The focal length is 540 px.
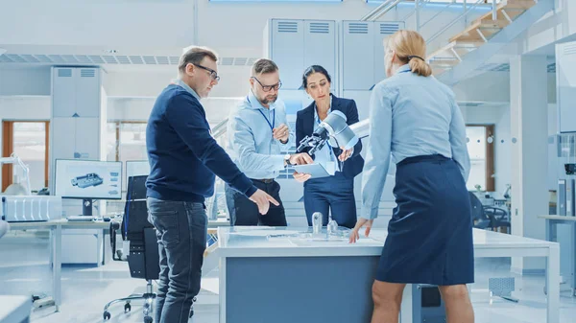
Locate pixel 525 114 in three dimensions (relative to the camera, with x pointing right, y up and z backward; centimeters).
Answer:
(274, 54, -623)

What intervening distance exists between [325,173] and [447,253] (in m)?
1.03

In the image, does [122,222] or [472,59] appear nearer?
[122,222]

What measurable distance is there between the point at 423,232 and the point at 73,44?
591 centimetres

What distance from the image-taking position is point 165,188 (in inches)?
83.3

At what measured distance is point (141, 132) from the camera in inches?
431

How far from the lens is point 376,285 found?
178 centimetres

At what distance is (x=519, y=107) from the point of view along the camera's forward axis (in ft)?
20.5

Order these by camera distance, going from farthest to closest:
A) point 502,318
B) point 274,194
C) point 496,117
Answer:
1. point 496,117
2. point 502,318
3. point 274,194

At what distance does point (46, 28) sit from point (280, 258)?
5.85 metres

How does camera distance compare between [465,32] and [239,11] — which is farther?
[239,11]

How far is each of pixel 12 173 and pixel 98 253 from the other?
5151 millimetres

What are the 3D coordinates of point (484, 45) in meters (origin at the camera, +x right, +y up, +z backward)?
(2.05, 1.21, -5.64)

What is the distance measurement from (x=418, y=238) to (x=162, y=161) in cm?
103

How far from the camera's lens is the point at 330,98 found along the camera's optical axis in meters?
2.96

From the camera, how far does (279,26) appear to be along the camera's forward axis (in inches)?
176

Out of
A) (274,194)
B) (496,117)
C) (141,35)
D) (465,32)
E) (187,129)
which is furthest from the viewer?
(496,117)

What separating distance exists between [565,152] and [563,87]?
0.66m

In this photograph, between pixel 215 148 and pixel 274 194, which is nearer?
pixel 215 148

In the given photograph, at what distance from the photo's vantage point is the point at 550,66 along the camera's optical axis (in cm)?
787

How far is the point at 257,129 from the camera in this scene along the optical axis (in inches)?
113

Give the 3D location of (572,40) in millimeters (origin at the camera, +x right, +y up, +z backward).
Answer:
(2970, 1262, -5645)

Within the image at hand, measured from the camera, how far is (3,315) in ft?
2.09
